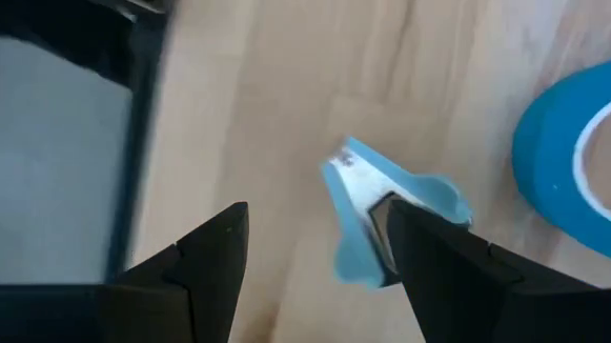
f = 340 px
Relative to the gripper, is the blue roll on the left?
a. No
b. Yes
a
